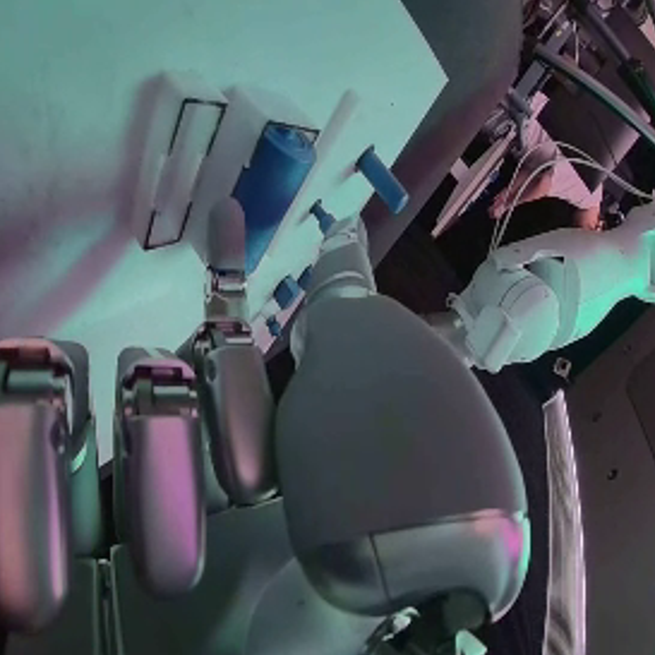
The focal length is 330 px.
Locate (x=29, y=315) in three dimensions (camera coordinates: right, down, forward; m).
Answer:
(-0.117, -0.003, 0.093)

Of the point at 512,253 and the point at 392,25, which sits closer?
the point at 392,25

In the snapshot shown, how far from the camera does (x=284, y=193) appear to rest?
12.6cm

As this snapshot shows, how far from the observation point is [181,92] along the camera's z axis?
80 mm

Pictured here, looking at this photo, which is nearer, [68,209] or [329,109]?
[68,209]

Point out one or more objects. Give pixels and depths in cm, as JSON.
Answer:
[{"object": "blue block", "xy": [277, 185], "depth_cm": 12.2}]

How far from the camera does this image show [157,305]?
0.167 meters

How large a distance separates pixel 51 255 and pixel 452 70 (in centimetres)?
33.8

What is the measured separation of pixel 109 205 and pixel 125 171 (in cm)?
1.3

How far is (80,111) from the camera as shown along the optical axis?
6.5 cm

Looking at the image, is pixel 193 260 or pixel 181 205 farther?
pixel 193 260

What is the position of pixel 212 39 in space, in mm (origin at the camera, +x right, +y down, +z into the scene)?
(-35, -75, 84)

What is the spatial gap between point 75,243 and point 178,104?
58 millimetres

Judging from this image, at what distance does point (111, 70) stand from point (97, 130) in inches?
0.64

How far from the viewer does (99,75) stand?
0.207ft

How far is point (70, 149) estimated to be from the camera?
0.070m

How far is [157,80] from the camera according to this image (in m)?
0.079

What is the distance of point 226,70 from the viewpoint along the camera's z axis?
0.097 metres
